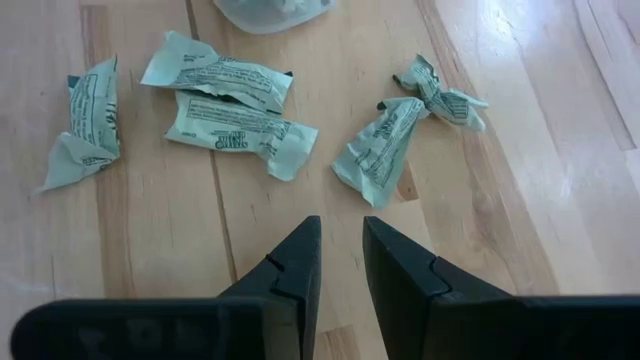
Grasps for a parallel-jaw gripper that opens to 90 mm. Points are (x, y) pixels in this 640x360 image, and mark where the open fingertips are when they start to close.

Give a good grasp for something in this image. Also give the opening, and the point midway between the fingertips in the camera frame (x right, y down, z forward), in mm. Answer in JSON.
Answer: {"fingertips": [[394, 217], [461, 85]], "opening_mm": 79, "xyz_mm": [53, -15, 152]}

